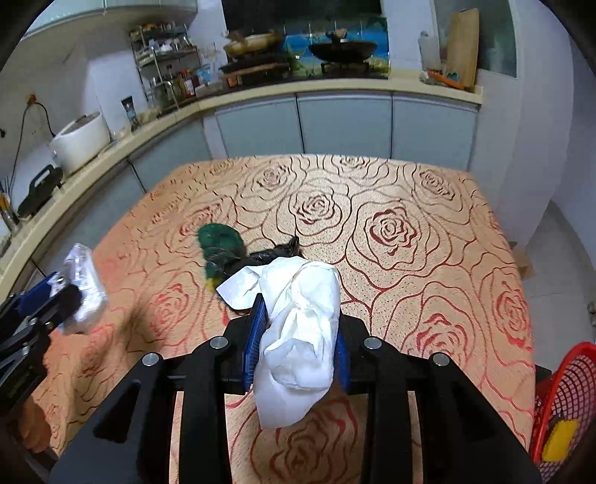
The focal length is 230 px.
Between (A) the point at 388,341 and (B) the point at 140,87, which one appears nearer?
(A) the point at 388,341

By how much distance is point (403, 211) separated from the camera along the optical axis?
26.0 centimetres

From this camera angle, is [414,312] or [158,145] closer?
[414,312]

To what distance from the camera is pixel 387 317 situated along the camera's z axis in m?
0.17

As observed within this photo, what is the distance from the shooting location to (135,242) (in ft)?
0.99

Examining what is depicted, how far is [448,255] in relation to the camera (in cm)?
20.1

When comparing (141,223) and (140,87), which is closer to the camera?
(141,223)

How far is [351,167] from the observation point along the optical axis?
35.1 cm

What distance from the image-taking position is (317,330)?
0.08 meters

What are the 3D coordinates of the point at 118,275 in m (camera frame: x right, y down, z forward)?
(-0.256, 0.044, 0.255)

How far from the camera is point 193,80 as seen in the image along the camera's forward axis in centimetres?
96.6

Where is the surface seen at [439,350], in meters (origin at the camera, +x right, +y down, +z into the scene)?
(0.112, 0.083, 0.140)

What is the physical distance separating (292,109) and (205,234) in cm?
76.9

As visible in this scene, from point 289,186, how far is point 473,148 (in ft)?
2.91

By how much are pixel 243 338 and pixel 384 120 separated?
0.90 m

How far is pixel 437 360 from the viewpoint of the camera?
6.2cm

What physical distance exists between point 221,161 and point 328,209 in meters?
0.30

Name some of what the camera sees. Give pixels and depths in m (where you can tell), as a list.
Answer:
- black bag [275,253]
- crumpled white tissue [298,336]: 0.079 m
- red mesh basket [559,394]
